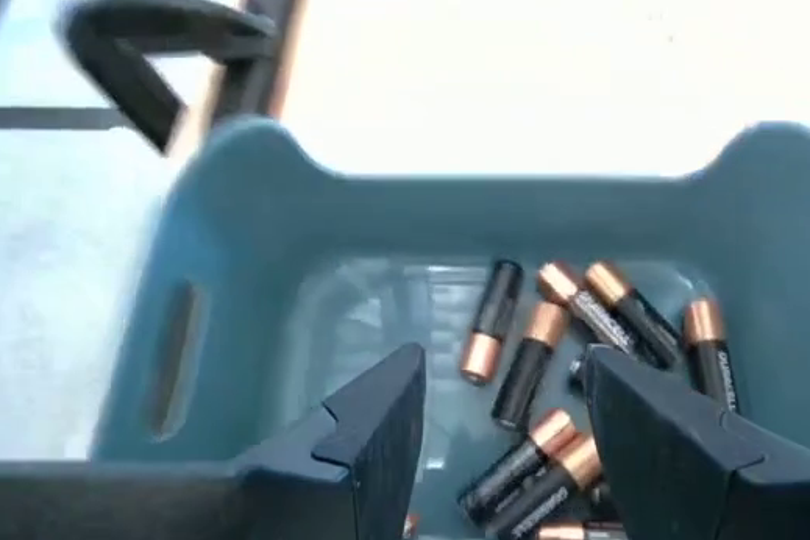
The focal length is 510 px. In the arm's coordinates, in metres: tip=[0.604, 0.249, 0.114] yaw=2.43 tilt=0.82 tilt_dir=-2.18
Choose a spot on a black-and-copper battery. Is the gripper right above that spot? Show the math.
Black-and-copper battery: pixel (486, 495)
Where the gripper would land: (517, 436)
Offset right in the image ≈ -0.012 m
Offset up in the image ≈ -0.020 m
Image right, in the arm's axes = (cos(yaw), sin(yaw)) = (cos(2.43), sin(2.43)) = (-0.757, 0.653)
Image up, in the arm's axes = (-sin(yaw), cos(yaw)) = (-0.653, -0.757)
Move = offset right × image right + offset up × image up = -0.012 × (-0.757, 0.653) + (-0.020) × (-0.653, -0.757) = (0.022, 0.007) m
Goal = tip + move = (0.604, 0.249) + (0.022, 0.007) = (0.626, 0.256) m
Distance to move = √(0.022² + 0.007²) = 0.023 m
Lined up (within 0.02 m)? 0.023 ≥ 0.02, so no
